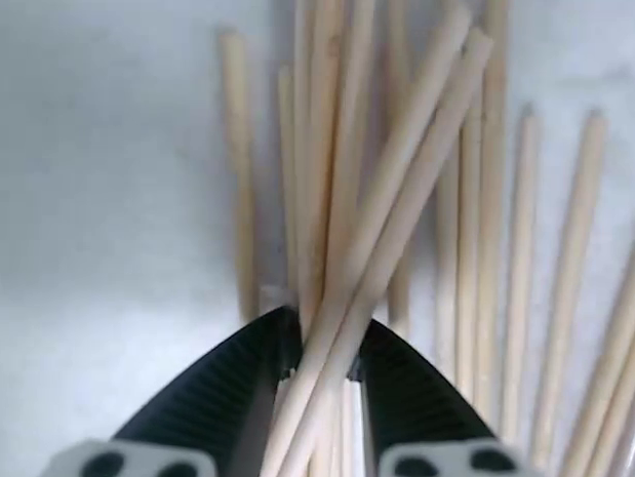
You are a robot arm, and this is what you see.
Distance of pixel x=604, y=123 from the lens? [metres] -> 0.120m.
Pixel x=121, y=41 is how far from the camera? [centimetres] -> 10.8cm.
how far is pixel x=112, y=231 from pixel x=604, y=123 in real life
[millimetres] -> 131mm.
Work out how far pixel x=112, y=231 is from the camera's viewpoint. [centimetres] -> 12.0cm.
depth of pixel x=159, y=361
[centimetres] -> 13.1cm.
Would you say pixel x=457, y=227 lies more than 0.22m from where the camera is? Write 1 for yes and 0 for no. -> 0
